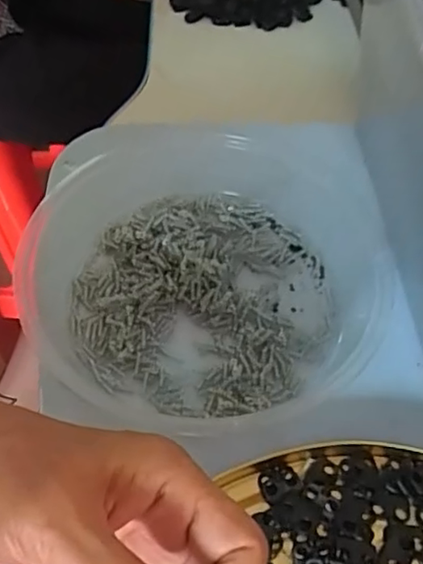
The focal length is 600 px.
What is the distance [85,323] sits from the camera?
0.333 m

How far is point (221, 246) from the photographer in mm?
355

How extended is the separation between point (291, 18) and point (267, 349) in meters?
0.462

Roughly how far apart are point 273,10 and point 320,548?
0.584 m

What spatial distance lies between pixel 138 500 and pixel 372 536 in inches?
4.94

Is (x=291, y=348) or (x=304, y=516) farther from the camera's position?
(x=291, y=348)

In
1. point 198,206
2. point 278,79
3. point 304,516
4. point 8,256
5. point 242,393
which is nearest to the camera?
point 304,516

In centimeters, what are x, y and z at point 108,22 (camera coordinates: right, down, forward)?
(-14.0, -35.2, 81.5)

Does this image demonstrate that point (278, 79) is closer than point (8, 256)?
Yes

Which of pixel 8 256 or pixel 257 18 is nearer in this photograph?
pixel 257 18

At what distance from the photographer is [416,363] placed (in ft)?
1.067

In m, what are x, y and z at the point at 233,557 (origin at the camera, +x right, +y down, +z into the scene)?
(0.007, 0.092, 0.199)

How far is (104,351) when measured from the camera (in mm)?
321

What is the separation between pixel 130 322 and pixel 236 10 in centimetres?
45.8

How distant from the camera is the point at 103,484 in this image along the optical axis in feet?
0.656

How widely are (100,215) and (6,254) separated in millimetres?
595

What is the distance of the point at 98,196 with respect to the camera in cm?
43.5

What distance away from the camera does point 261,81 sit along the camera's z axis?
61.2 cm

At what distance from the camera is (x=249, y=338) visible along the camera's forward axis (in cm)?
32.3

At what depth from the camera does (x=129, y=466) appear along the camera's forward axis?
0.205 m

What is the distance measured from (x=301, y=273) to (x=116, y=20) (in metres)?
0.598

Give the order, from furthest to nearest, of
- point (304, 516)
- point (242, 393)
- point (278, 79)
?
point (278, 79), point (242, 393), point (304, 516)

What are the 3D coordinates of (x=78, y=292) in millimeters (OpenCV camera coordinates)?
(-77, 6, 344)
